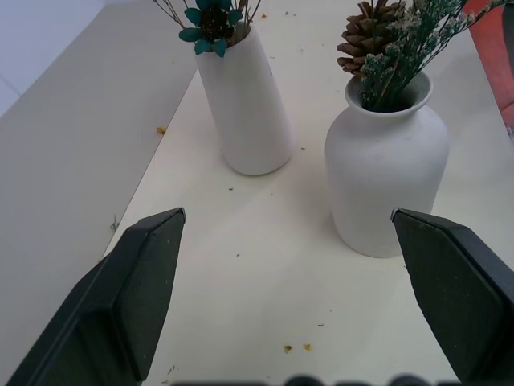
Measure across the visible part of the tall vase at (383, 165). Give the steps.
Physical span ≈ 7.2 cm
Edges: (327, 170), (445, 161)
Apparent span = √((445 - 327)² + (170 - 161)²) = 118 px
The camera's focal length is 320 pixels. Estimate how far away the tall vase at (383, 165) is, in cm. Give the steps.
Distance from the camera = focal length · physical span / apparent span = 320 · 7.2 / 118 = 19.5 cm
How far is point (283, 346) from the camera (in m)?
0.241
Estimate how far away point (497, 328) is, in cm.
6.1
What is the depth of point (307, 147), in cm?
35.4
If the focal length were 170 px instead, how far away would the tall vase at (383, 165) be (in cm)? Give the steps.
Distance from the camera = focal length · physical span / apparent span = 170 · 7.2 / 118 = 10.4 cm
